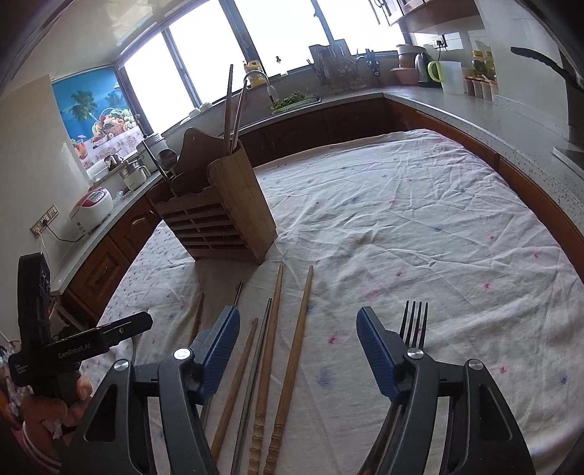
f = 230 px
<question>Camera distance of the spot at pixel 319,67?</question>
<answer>112.1cm</answer>
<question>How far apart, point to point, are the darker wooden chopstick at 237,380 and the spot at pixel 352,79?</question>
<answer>164.4cm</answer>
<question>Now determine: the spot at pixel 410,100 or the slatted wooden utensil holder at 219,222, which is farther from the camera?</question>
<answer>the spot at pixel 410,100</answer>
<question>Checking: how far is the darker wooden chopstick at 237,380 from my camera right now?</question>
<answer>17.2cm</answer>
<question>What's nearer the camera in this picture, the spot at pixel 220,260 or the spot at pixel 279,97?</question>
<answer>the spot at pixel 220,260</answer>
